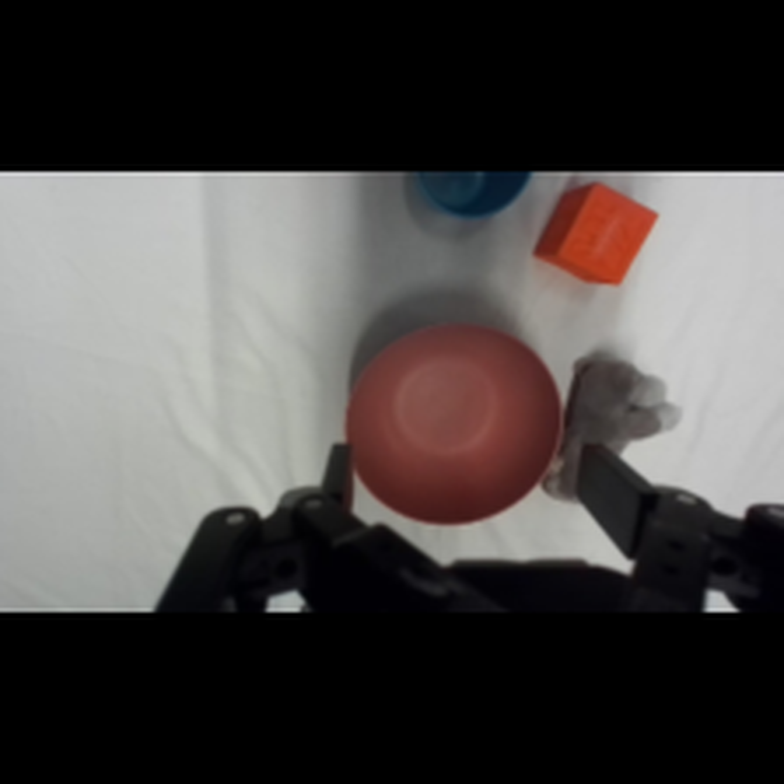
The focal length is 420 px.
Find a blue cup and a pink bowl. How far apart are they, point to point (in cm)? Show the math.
Blue cup: pixel (467, 190), depth ≈ 34.6 cm
Pink bowl: pixel (453, 421), depth ≈ 40.3 cm
Gap across the image ≈ 19.3 cm
Depth gap = 40.3 - 34.6 = 5.7 cm
Distance = √(gap across the image² + depth gap²) = √(19.3² + 5.7²) = 20.1 cm
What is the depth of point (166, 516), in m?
0.435
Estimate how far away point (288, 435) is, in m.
0.411
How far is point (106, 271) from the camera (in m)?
0.361
